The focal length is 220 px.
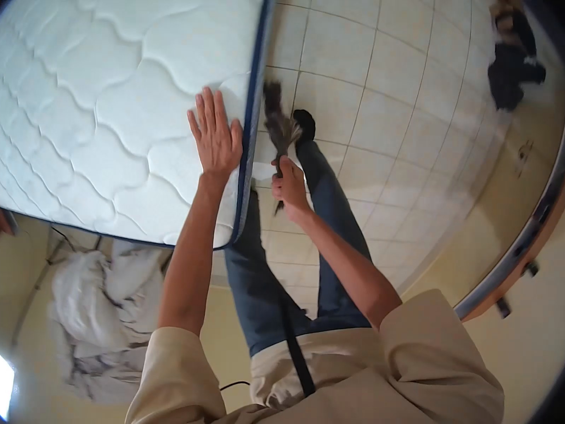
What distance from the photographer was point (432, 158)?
3.532ft

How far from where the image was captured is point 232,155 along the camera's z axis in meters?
0.399

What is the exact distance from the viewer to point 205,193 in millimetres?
379

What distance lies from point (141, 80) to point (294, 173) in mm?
389

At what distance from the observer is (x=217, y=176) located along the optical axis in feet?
1.319

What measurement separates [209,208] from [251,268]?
0.311 meters

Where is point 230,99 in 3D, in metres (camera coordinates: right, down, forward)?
(-0.096, -0.213, 0.364)

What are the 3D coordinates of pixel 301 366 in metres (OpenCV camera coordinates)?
(0.042, 0.294, 0.339)

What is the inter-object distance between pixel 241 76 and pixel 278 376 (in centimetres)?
61.1

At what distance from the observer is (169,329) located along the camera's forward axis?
207 millimetres

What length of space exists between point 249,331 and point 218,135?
45.7cm

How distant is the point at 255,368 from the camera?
1.370 ft

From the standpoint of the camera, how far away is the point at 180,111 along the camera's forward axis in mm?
365

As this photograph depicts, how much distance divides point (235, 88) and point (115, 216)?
1.742ft

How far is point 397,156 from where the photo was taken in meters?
1.084

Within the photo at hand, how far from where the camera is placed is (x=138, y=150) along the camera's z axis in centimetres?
41.6

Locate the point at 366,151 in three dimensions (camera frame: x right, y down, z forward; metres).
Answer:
(0.447, -0.315, 1.052)
